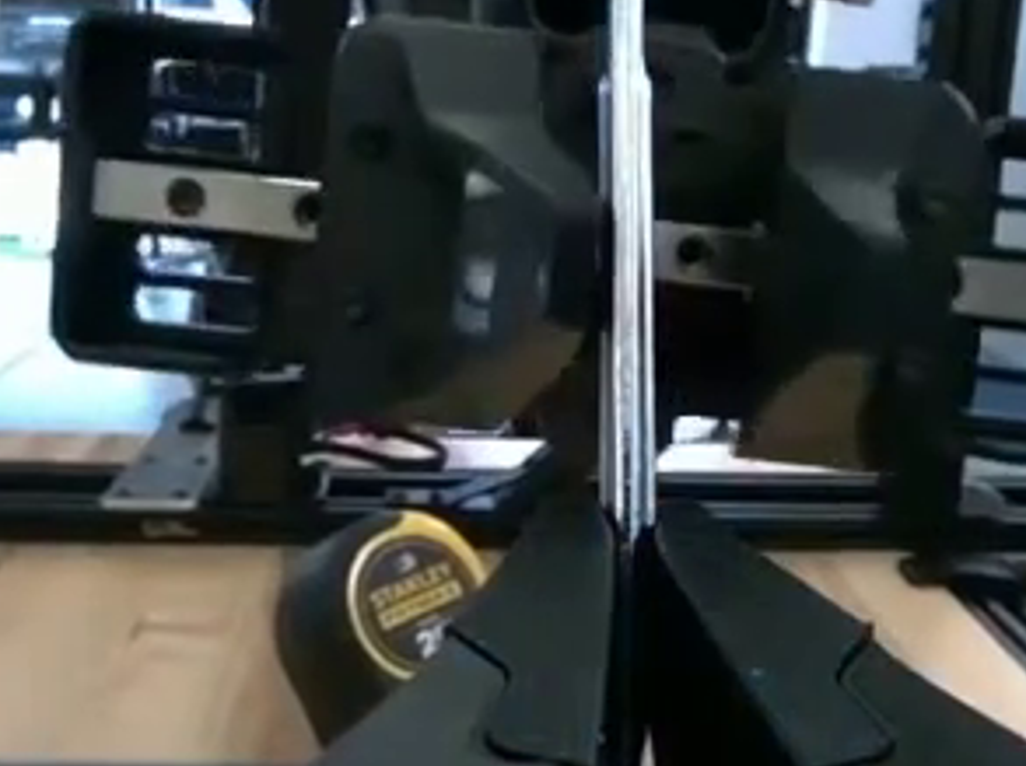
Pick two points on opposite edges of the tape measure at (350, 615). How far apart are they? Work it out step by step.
Physical span ~ 8.1 cm
Edge pixels: (285, 669), (453, 532)
Apparent span = sqrt((453 - 285)**2 + (669 - 532)**2) = 217 px
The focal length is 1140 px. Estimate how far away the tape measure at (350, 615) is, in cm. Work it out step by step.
Distance from the camera = focal length * physical span / apparent span = 1140 * 8.1 / 217 = 42.6 cm
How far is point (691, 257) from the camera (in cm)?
19.4
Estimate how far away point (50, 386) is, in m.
3.299
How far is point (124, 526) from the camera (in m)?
0.597
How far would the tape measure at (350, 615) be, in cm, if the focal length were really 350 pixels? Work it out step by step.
Distance from the camera = focal length * physical span / apparent span = 350 * 8.1 / 217 = 13.1 cm
